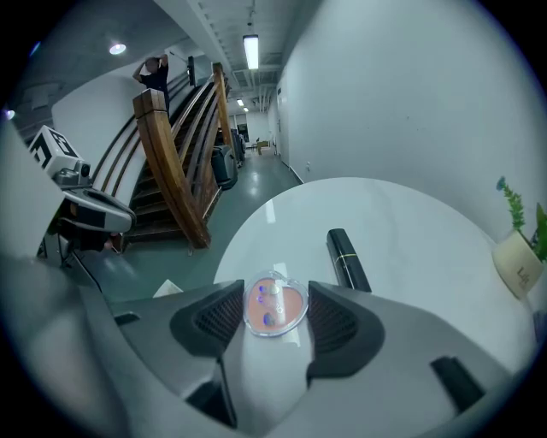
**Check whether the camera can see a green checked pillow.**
no

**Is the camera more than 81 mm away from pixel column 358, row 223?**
yes

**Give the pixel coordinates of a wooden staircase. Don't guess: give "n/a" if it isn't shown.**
column 175, row 162

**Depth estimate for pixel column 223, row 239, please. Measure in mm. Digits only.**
1263

